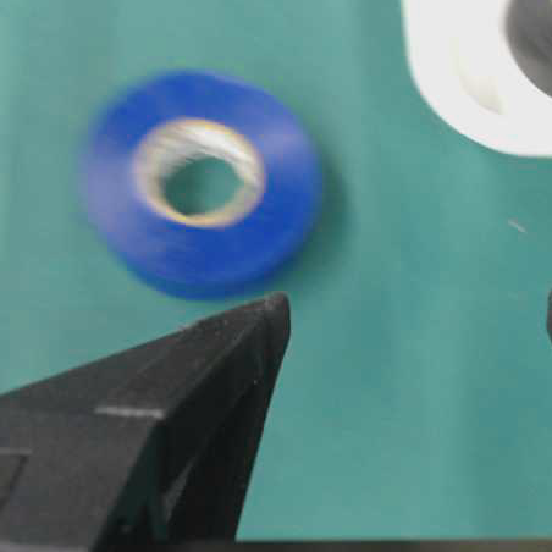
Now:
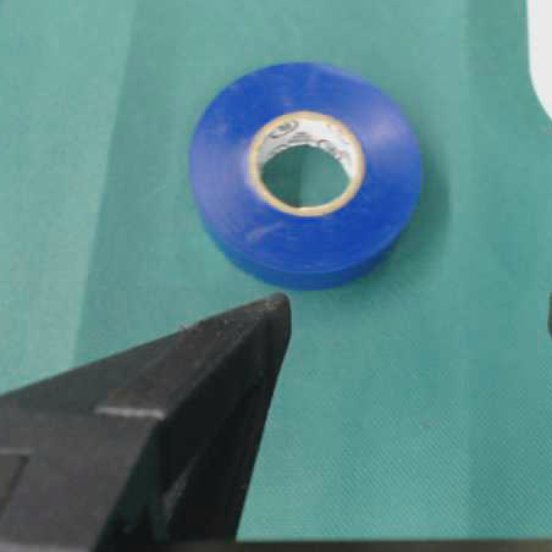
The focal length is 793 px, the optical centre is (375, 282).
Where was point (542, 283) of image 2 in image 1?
[448, 277]
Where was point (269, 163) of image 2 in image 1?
[159, 173]
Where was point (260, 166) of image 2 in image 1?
[151, 177]
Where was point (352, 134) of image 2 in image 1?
[247, 142]
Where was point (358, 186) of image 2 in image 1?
[259, 194]
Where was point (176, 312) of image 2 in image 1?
[77, 333]
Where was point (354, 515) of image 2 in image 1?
[275, 525]
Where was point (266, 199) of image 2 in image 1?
[162, 211]
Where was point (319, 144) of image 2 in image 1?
[211, 153]
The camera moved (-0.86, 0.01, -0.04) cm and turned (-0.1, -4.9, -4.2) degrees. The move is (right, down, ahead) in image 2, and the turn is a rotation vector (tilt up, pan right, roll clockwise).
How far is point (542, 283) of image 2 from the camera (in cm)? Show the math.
Match in image 1: (448, 277)
Lens distortion: small
Corrected for the turn = (448, 277) rotated by (0.1, 4.9, 4.2) degrees = (517, 283)
Disparity in x = 517 - 542 = -25 px
Pixels from centre = 517 - 375 = 142 px
Depth = (focal length · move right - pixels from centre · move ahead) / disparity = (793 · (-0.86) - 142 · (-0.04)) / (-25) = (-681.98 - (-5.68)) / (-25) = -676.3 / (-25) = 27.1 cm
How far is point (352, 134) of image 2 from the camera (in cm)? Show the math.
Match in image 1: (247, 142)
Lens distortion: small
Corrected for the turn = (247, 142) rotated by (0.1, 4.9, 4.2) degrees = (326, 135)
Disparity in x = 326 - 352 = -26 px
Pixels from centre = 326 - 375 = -49 px
Depth = (focal length · move right - pixels from centre · move ahead) / disparity = (793 · (-0.86) - (-49) · (-0.04)) / (-26) = (-681.98 - 1.96) / (-26) = -683.94 / (-26) = 26.3 cm
